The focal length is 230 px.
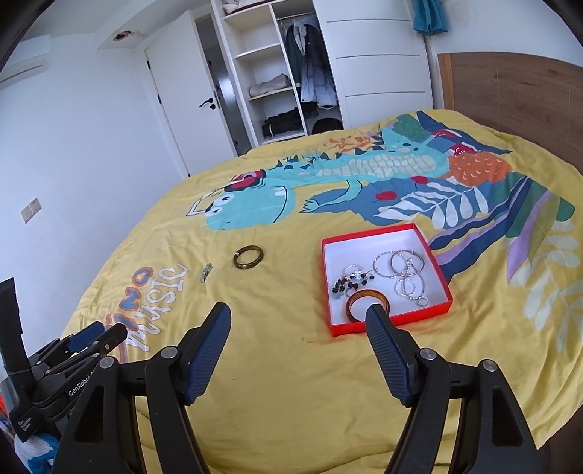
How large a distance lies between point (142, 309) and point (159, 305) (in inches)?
2.18

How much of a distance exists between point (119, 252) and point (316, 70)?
163.5cm

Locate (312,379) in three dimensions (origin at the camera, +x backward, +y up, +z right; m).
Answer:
(-0.290, -0.206, 0.029)

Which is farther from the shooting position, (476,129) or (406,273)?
(476,129)

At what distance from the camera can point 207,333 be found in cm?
8.6

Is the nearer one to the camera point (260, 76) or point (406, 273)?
point (406, 273)

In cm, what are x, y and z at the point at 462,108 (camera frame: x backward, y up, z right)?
(-95.4, 79.1, 101.4)

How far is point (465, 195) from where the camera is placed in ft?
1.63

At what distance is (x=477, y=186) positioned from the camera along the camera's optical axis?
48.8 centimetres

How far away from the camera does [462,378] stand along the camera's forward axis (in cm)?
5.6

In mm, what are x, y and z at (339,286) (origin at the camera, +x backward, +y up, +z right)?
(-413, -90, 88)

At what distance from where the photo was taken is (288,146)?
1202mm

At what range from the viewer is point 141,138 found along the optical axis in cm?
182.6

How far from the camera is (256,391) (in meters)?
0.29

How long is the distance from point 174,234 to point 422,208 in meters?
0.79

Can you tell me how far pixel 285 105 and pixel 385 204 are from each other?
63.50 inches

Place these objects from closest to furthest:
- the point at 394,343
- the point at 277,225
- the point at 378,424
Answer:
the point at 394,343 < the point at 378,424 < the point at 277,225

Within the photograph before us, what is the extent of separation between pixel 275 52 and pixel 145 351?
6.704 ft

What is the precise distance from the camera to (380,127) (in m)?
1.12

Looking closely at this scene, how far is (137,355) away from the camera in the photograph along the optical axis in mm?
370

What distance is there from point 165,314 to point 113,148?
189.6 centimetres

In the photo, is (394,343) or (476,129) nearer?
(394,343)

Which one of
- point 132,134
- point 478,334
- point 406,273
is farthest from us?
point 132,134
